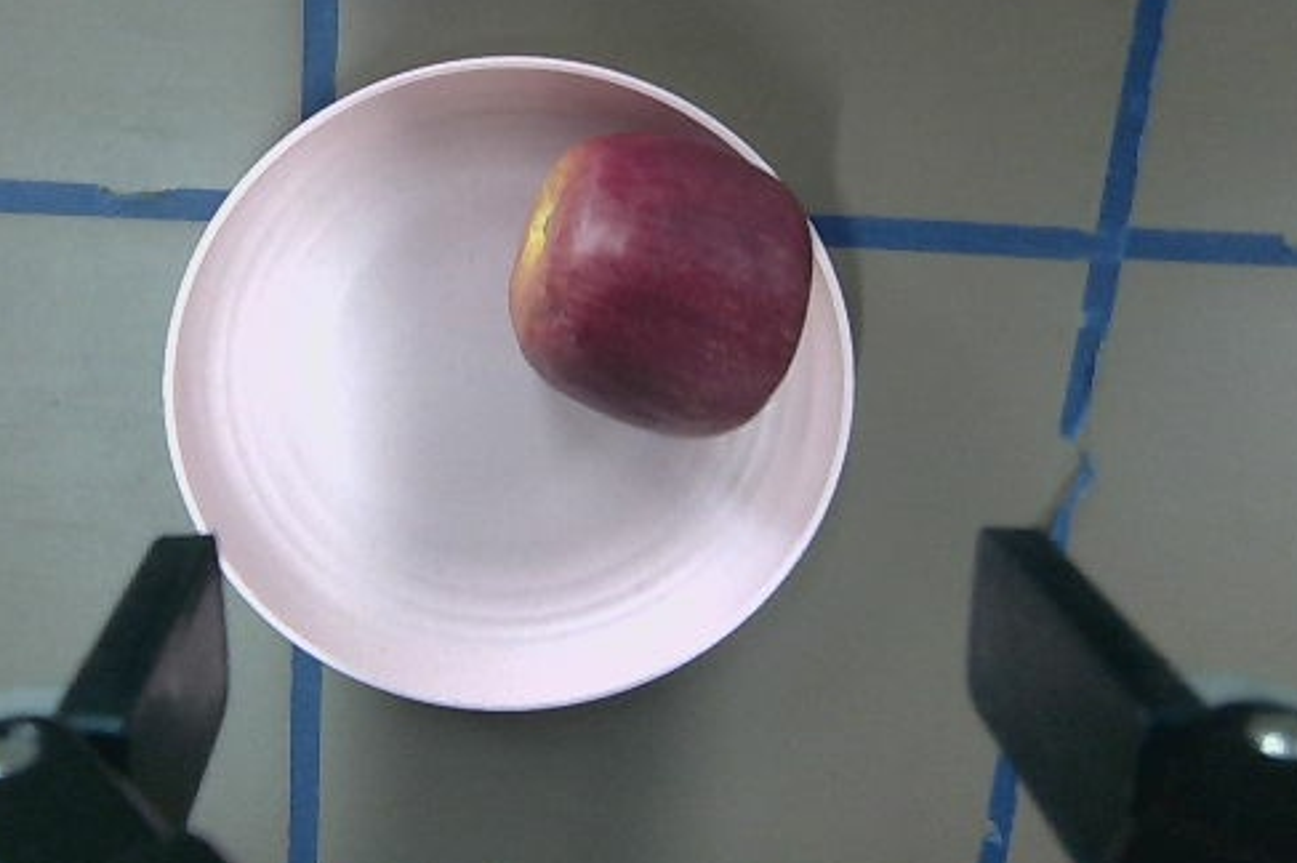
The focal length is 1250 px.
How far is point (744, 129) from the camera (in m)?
0.365
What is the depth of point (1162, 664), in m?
0.113
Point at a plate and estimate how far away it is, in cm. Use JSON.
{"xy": [472, 542], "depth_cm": 39.3}
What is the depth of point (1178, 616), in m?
0.411
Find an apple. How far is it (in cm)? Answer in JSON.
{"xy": [661, 275], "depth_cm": 29.6}
